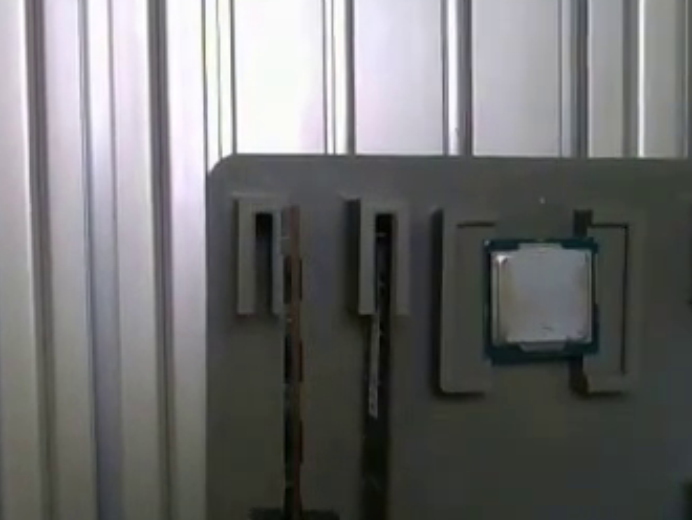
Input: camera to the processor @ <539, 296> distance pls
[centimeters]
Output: Approx. 26.8 cm
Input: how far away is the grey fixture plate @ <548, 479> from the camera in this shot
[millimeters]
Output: Approx. 283 mm
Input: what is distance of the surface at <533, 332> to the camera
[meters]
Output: Approx. 0.268 m
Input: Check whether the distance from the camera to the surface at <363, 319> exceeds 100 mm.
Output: Yes
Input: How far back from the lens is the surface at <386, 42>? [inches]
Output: Approx. 10.8 in
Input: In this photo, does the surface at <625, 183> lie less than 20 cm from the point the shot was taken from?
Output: No
